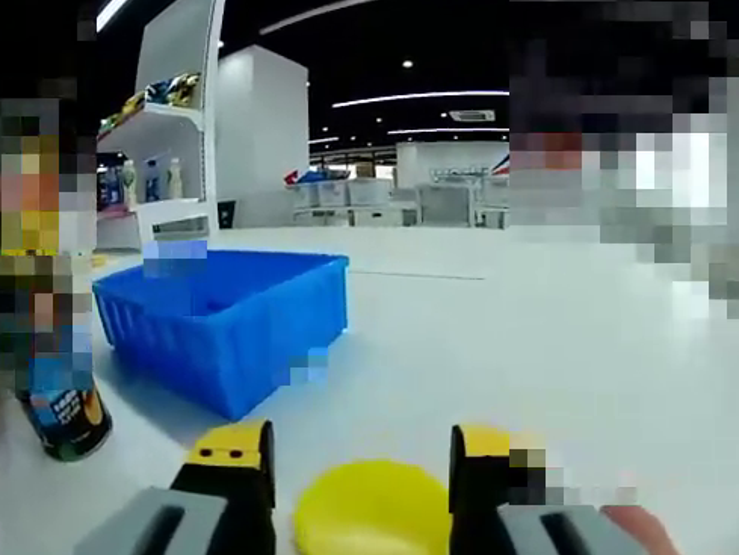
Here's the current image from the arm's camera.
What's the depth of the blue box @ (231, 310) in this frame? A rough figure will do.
0.16 meters

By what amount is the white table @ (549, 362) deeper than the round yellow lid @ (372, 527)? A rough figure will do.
0.12 meters

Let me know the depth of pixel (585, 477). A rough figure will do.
0.11 meters

